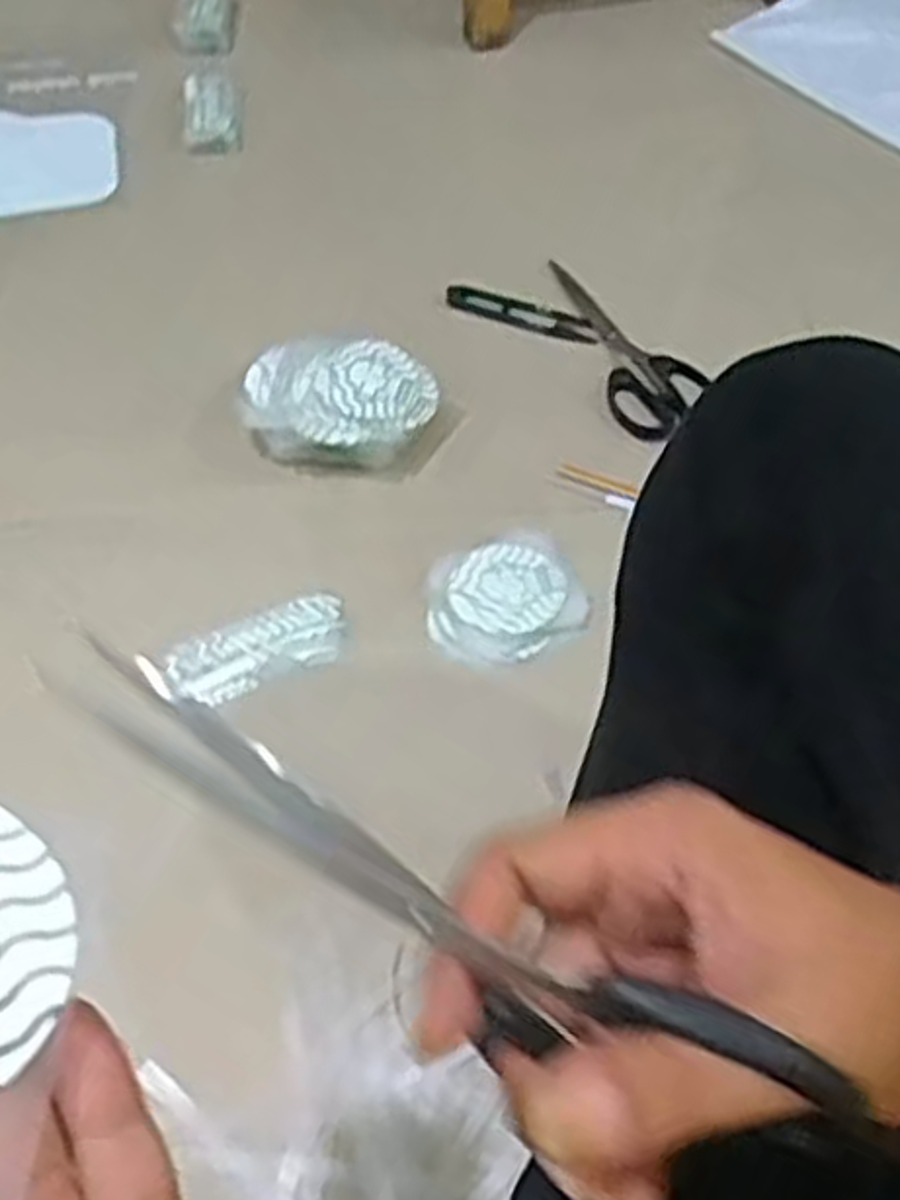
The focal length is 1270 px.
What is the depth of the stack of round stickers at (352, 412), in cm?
84.8
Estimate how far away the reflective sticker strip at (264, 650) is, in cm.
75.4
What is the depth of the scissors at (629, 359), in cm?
92.7
